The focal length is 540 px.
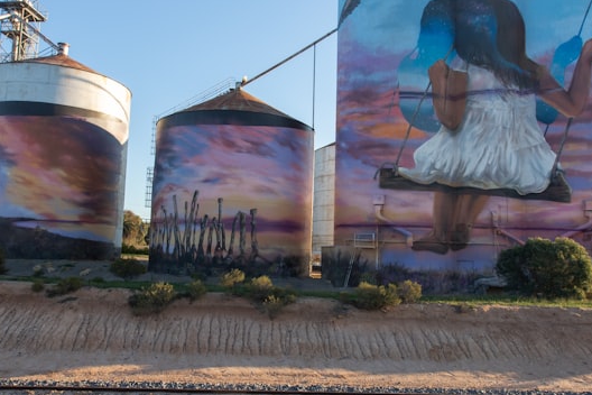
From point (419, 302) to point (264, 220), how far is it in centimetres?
1412

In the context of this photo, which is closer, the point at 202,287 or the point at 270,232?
the point at 202,287

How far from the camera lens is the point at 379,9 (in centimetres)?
3294

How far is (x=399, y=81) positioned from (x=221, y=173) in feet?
40.0

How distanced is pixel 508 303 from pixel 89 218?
27423mm

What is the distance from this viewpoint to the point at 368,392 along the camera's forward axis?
13.3 meters

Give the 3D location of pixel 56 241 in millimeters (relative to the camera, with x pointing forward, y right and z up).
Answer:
(35284, -15930, -2943)

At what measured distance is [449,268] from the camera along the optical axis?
3039cm

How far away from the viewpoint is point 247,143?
34.6m

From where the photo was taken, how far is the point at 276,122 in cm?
3571

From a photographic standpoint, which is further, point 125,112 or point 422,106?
point 125,112

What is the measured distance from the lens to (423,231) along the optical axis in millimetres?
30887

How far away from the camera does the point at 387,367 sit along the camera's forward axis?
58.8 ft

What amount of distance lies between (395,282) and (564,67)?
53.7 ft

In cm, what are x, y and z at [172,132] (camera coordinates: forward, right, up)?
(3535, -822, 425)

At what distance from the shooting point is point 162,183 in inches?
1387

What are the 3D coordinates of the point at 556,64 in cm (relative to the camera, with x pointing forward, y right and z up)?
(3278, 1540, 788)

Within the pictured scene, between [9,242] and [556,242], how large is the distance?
31.6m

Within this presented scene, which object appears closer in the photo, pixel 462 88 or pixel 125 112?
pixel 462 88

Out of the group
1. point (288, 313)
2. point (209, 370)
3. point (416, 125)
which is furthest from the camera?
point (416, 125)

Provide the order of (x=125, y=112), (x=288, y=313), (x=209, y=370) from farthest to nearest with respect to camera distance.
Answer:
1. (x=125, y=112)
2. (x=288, y=313)
3. (x=209, y=370)

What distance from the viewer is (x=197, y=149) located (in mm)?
34379

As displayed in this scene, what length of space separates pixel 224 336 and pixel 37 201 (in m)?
21.8
